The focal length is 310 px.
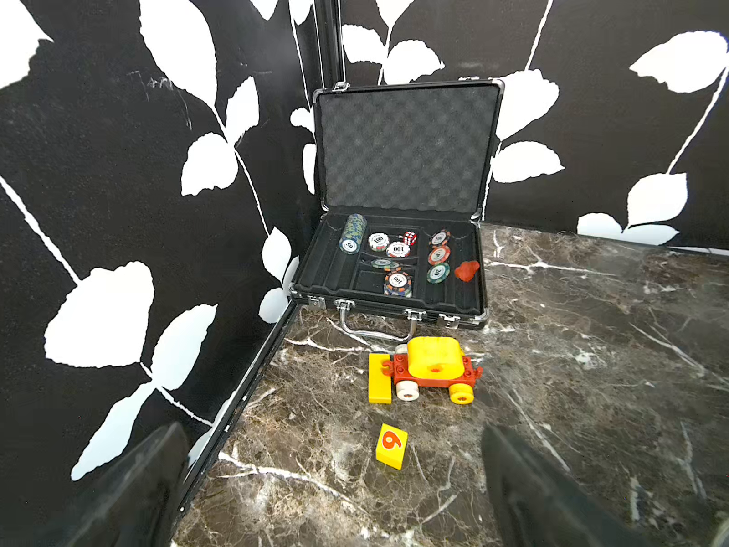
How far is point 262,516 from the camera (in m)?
0.317

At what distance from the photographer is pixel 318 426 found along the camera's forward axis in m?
0.376

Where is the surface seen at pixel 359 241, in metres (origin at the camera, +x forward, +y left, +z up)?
(0.549, 0.013, 0.054)

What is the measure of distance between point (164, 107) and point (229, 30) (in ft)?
0.413

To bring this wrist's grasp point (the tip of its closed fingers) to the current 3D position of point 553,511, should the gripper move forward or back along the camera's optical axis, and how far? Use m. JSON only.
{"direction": "back", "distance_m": 0.021}

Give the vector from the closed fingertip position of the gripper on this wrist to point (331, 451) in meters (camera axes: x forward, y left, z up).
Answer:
(0.262, 0.031, -0.145)

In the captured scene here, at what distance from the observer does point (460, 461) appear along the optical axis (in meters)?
0.352

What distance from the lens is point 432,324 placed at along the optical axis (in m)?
0.464

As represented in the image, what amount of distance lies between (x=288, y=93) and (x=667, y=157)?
57.5cm

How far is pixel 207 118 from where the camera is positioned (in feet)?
1.023

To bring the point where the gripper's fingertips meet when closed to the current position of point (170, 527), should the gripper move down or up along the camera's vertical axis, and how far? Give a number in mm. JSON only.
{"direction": "down", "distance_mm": 19}

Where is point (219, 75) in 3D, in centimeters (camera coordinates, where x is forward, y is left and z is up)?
(31.7, 16.1, 20.5)

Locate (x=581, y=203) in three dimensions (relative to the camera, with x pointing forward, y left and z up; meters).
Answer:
(0.585, -0.378, 0.117)

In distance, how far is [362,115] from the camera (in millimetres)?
519

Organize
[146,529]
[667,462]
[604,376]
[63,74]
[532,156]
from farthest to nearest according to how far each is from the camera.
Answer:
[532,156]
[604,376]
[667,462]
[63,74]
[146,529]

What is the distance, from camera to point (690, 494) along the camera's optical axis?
33.5 cm

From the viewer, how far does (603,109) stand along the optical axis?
486 mm

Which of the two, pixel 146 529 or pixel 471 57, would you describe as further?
pixel 471 57

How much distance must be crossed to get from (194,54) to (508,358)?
494 millimetres

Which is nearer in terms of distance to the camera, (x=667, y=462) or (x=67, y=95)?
(x=67, y=95)

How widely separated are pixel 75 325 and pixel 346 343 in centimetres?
31.1

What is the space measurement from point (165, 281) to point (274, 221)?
204 millimetres

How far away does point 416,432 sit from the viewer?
0.372 meters

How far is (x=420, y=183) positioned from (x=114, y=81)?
45.6 centimetres

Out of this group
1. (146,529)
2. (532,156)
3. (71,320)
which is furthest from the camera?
(532,156)

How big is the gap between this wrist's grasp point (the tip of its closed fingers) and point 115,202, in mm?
266

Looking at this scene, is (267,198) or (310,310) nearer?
(267,198)
